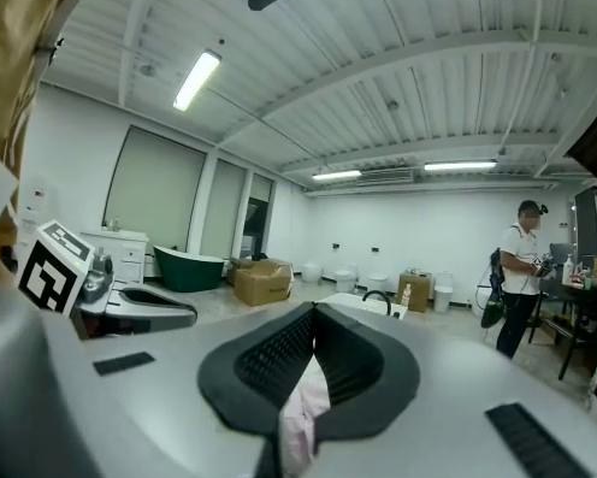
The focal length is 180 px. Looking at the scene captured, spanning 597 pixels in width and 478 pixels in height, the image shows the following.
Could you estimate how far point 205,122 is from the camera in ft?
8.72

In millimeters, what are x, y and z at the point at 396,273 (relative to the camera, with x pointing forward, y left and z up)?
(3816, -2225, -847)

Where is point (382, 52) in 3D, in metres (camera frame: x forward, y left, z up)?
(1.029, -0.728, 1.674)

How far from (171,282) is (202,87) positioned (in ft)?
9.50

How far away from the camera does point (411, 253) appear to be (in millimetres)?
3632

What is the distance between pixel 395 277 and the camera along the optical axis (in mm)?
3833

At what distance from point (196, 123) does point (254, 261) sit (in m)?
2.87

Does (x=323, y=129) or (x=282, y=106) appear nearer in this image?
(x=282, y=106)

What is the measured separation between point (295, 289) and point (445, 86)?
13.865 feet

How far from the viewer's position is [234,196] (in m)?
3.98

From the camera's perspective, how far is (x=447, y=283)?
2.92 meters

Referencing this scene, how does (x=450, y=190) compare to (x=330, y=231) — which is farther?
(x=330, y=231)

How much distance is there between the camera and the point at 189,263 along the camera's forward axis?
2708mm

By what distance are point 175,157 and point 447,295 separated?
5.74 metres

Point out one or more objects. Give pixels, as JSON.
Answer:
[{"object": "cloth", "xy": [300, 402]}]

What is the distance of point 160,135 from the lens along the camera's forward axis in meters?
2.62

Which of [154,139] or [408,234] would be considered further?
[408,234]

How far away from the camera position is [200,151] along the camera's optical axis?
3206 mm
